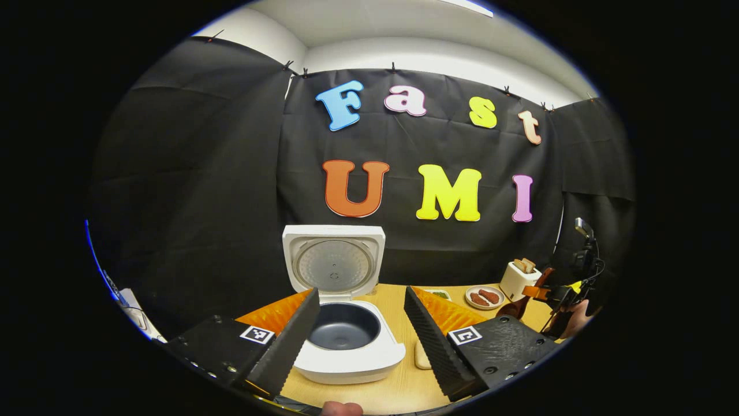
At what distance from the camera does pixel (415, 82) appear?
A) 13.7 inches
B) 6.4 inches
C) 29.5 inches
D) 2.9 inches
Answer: C)
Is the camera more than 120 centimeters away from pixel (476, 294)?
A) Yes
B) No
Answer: B)
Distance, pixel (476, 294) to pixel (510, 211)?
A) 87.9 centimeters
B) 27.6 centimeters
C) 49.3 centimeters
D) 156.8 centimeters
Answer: C)
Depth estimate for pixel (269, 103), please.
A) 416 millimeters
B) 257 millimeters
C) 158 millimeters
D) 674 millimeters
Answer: D)
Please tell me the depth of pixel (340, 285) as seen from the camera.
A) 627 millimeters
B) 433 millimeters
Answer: B)
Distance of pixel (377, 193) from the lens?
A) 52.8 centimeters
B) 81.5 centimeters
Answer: B)
